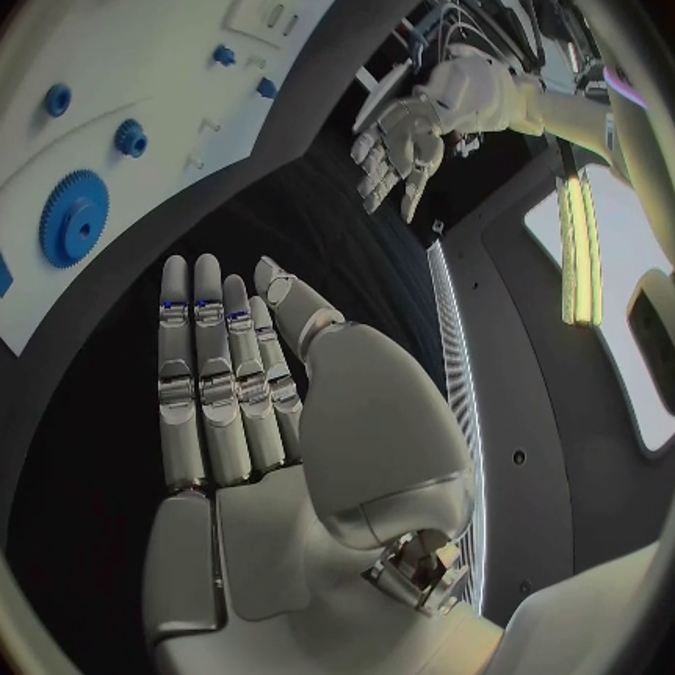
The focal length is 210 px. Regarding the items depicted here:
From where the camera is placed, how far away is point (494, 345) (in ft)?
4.91

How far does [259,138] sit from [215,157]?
13.5 cm

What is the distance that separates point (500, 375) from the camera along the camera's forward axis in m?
1.34

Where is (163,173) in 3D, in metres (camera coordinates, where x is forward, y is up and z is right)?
(0.150, 0.143, -0.182)

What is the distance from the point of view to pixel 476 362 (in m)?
1.56

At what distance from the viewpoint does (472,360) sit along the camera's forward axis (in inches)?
63.09

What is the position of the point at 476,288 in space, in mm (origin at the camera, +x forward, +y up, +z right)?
(1911, 403, 1450)

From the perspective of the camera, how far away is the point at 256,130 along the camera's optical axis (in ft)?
0.91

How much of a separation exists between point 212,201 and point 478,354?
1936 mm

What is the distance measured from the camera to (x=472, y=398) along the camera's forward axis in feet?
4.65

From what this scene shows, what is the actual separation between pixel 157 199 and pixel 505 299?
7.366 feet

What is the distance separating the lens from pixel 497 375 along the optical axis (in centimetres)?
136.0

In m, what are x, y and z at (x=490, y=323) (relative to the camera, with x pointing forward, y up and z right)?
(1.612, 0.103, 1.375)

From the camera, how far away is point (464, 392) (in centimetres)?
146.7

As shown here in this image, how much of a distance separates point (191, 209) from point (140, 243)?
0.12 m

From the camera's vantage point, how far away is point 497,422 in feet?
3.93
